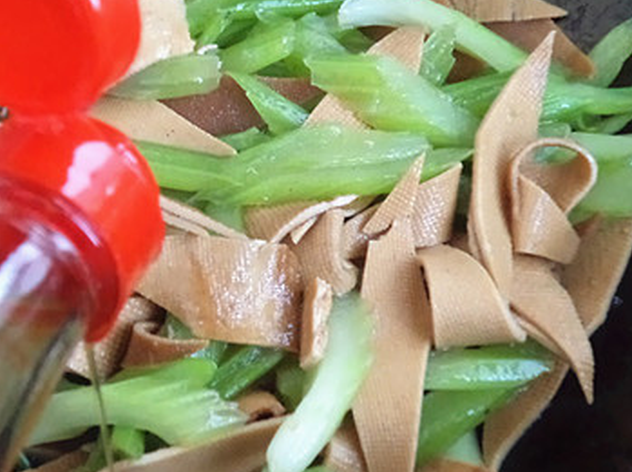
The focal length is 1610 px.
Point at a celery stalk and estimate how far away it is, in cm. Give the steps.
Position in the image: (145, 405)
Opposite edges: (42, 415), (236, 405)
Size in the image = sqrt((236 - 42)^2 + (415 - 405)^2) = 194 px
True size: about 3.6 cm
Depth = focal length * true size / size in the image = 1610 * 3.6 / 194 = 29.9 cm
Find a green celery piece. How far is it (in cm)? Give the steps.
Position in the image: (323, 167)
Opposite edges: (149, 160), (464, 149)
Size in the image = sqrt((464 - 149)^2 + (160 - 149)^2) = 315 px
True size: about 6.2 cm
Depth = focal length * true size / size in the image = 1610 * 6.2 / 315 = 31.7 cm
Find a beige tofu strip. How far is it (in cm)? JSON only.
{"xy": [392, 371], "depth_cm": 30.9}
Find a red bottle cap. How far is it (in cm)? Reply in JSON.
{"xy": [44, 73], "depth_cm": 22.2}
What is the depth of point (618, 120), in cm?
34.6
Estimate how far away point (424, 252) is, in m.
0.318
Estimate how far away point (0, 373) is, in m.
0.221
